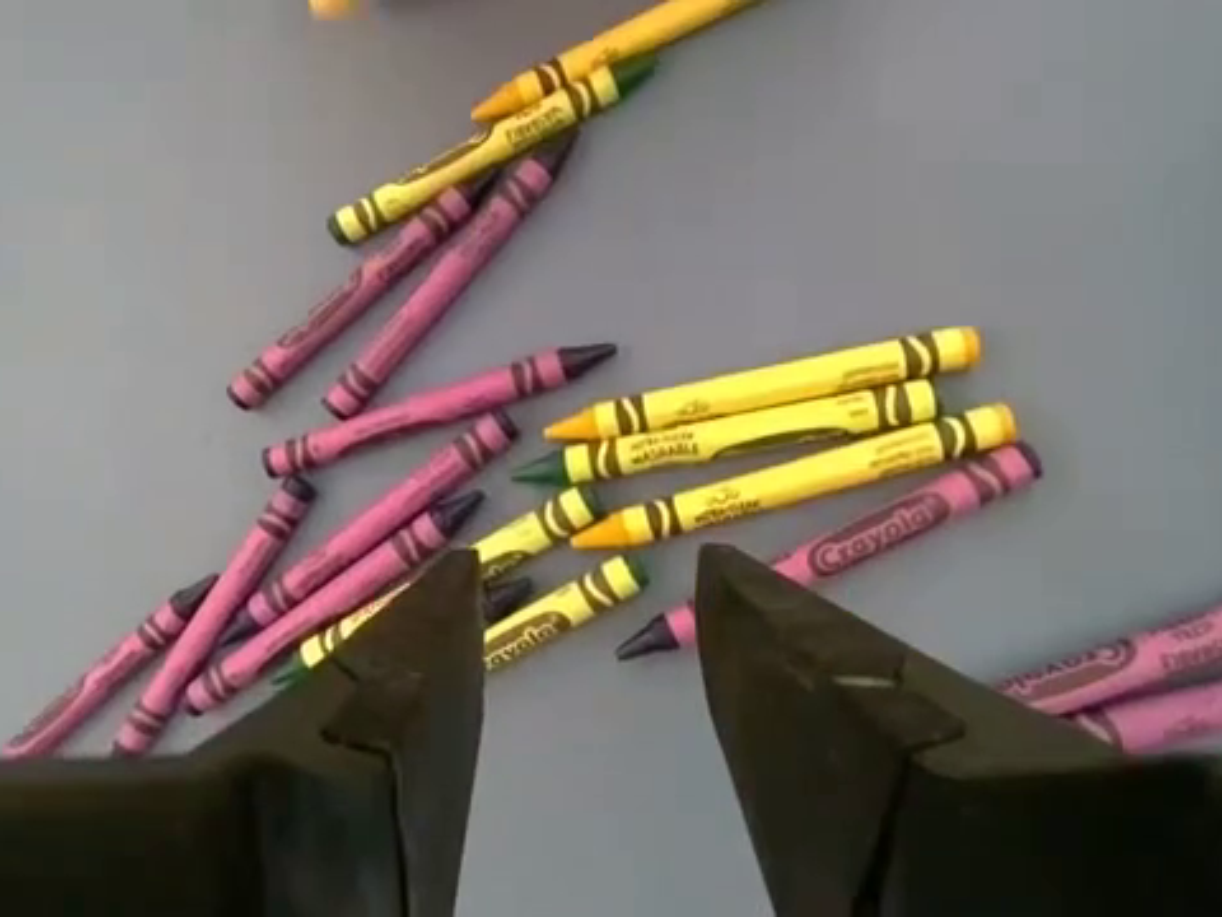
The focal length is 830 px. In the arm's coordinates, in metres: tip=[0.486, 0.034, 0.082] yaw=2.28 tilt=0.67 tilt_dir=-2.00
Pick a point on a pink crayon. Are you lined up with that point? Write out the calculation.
Pink crayon: at (525, 182)
Going straight down, the gripper lands at: (663, 621)
Offset right in the picture ≈ -0.027 m
Offset up in the picture ≈ 0.104 m
Picture right, in the arm's axes = (cos(yaw), sin(yaw)) = (cos(2.28), sin(2.28)) = (-0.651, 0.759)
Picture up, in the arm's axes = (-sin(yaw), cos(yaw)) = (-0.759, -0.651)
Move = offset right * picture right + offset up * picture up = -0.027 * (-0.651, 0.759) + 0.104 * (-0.759, -0.651) = (-0.061, -0.088) m
Target = tip + move = (0.486, 0.034) + (-0.061, -0.088) = (0.425, -0.054) m
Distance to move = sqrt((-0.061)^2 + (-0.088)^2) = 0.107 m
Lined up (within 0.02 m)? 0.107 >= 0.02, so no
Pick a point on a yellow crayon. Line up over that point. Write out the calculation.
Yellow crayon: at (894, 454)
Going straight down, the gripper lands at: (663, 621)
Offset right in the picture ≈ 0.049 m
Offset up in the picture ≈ 0.032 m
Picture right, in the arm's axes = (cos(yaw), sin(yaw)) = (cos(2.28), sin(2.28)) = (-0.651, 0.759)
Picture up, in the arm's axes = (-sin(yaw), cos(yaw)) = (-0.759, -0.651)
Move = offset right * picture right + offset up * picture up = 0.049 * (-0.651, 0.759) + 0.032 * (-0.759, -0.651) = (-0.056, 0.016) m
Target = tip + move = (0.486, 0.034) + (-0.056, 0.016) = (0.430, 0.050) m
Distance to move = sqrt((-0.056)^2 + 0.016^2) = 0.058 m
Lined up already (within 0.02 m)? 0.058 >= 0.02, so no
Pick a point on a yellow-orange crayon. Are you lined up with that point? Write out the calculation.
Yellow-orange crayon: at (609, 85)
Going straight down, the gripper lands at: (663, 621)
Offset right in the picture ≈ -0.006 m
Offset up in the picture ≈ 0.125 m
Picture right, in the arm's axes = (cos(yaw), sin(yaw)) = (cos(2.28), sin(2.28)) = (-0.651, 0.759)
Picture up, in the arm's axes = (-sin(yaw), cos(yaw)) = (-0.759, -0.651)
Move = offset right * picture right + offset up * picture up = -0.006 * (-0.651, 0.759) + 0.125 * (-0.759, -0.651) = (-0.091, -0.086) m
Target = tip + move = (0.486, 0.034) + (-0.091, -0.086) = (0.395, -0.052) m
Distance to move = sqrt((-0.091)^2 + (-0.086)^2) = 0.125 m
Lined up (within 0.02 m)? 0.125 >= 0.02, so no
